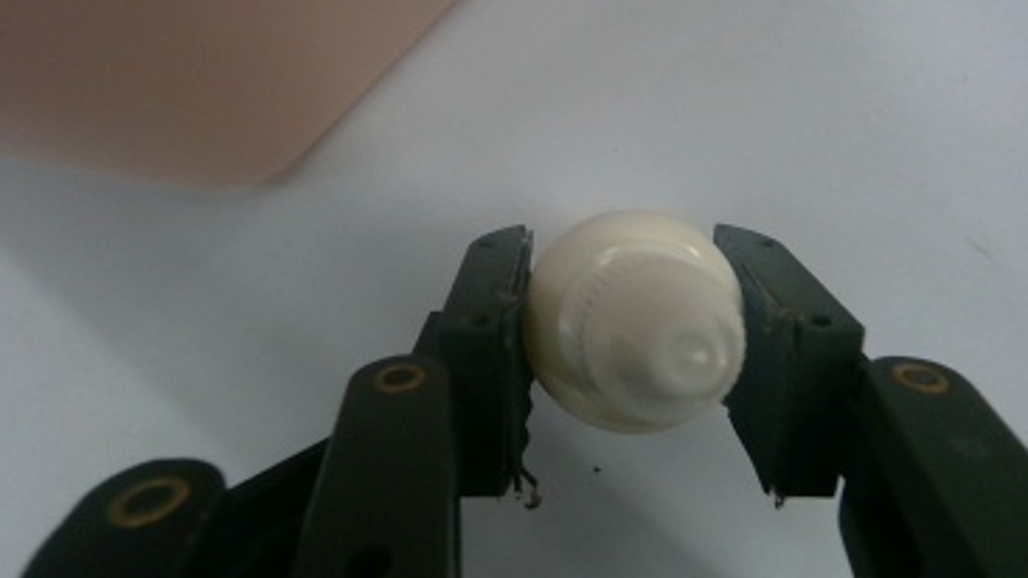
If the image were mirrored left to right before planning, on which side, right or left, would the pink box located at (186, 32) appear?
right
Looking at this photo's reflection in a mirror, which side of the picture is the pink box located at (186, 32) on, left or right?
right
